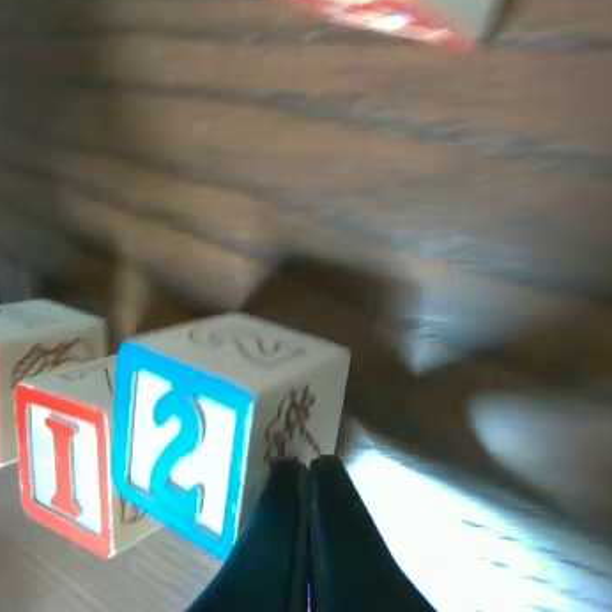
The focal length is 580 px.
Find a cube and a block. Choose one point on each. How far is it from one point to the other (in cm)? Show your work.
Cube: pixel (64, 400), depth ≈ 10.7 cm
Block: pixel (229, 397), depth ≈ 8.4 cm
Gap across the image ≈ 3.4 cm
Depth gap = 10.7 − 8.4 = 2.3 cm
Distance = √(gap across the image² + depth gap²) = √(3.4² + 2.3²) = 4.1 cm
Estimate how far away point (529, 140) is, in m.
0.086
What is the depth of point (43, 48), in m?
0.147
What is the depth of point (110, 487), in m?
0.104
